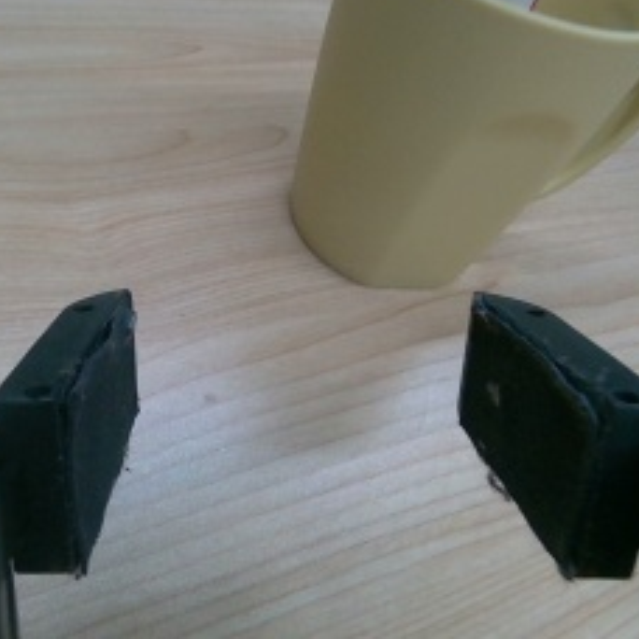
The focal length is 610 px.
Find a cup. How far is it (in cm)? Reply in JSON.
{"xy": [477, 93], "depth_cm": 14.3}
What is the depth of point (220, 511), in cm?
15.2
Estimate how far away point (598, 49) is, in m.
0.132
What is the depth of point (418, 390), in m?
0.188
